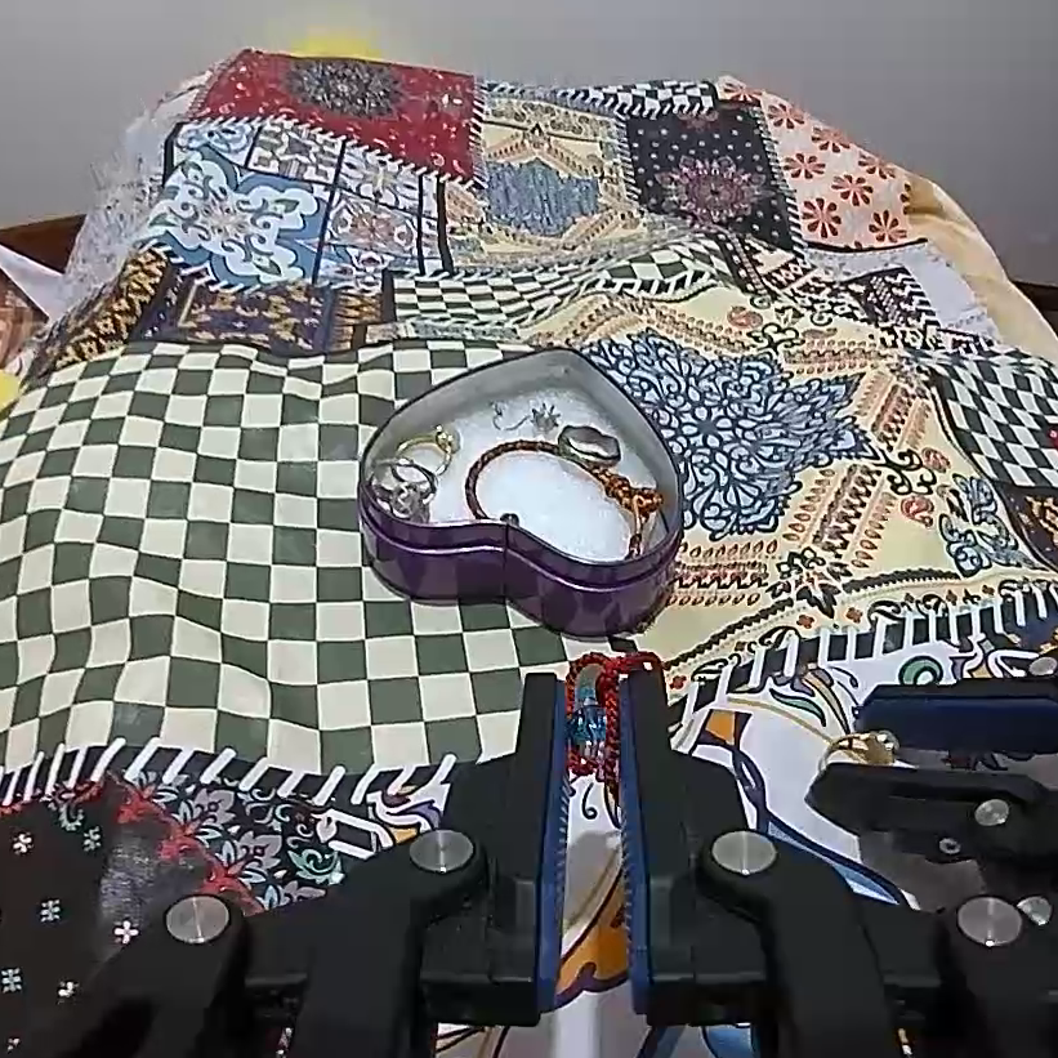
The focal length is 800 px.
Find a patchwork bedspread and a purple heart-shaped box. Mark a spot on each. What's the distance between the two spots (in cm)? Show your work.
Patchwork bedspread: at (126, 677), depth ≈ 18.6 cm
Purple heart-shaped box: at (427, 559), depth ≈ 23.4 cm
Offset across the image ≈ 8.4 cm
Depth offset = 23.4 - 18.6 = 4.8 cm
Straight-line distance = √(offset across the image² + depth offset²) = √(8.4² + 4.8²) = 9.7 cm
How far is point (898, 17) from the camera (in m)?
1.327
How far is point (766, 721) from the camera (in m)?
0.192
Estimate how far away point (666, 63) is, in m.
1.335
